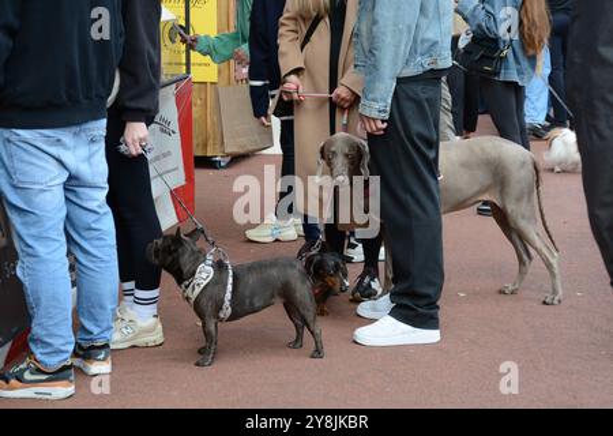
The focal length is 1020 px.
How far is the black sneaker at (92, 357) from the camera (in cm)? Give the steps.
Edge pixels: (72, 359), (111, 359)
Physical size across the line of sight ≈ 17.8 cm
Apparent size = 111 − 72 = 39 px
Distance from the camera = focal length × physical size ÷ apparent size = 1020 × 17.8 ÷ 39 = 465.5 cm
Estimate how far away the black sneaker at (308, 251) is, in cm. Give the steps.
Edge pixels: (296, 256), (322, 241)
Physical size across the line of sight ≈ 18.4 cm
Apparent size = √((322 − 296)² + (256 − 241)²) = 30 px
Distance from the camera = focal length × physical size ÷ apparent size = 1020 × 18.4 ÷ 30 = 625.6 cm
